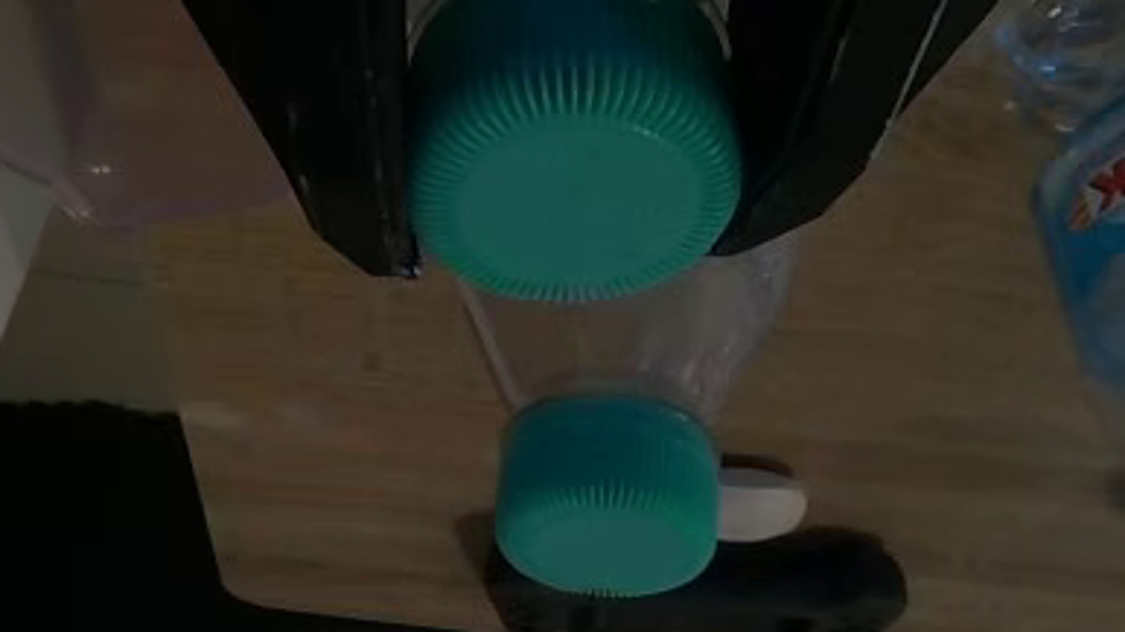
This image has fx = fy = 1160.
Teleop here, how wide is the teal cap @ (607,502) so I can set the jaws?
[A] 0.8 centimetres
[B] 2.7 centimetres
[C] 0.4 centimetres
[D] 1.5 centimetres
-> [B] 2.7 centimetres
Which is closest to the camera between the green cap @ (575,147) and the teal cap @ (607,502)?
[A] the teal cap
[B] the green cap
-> [B] the green cap
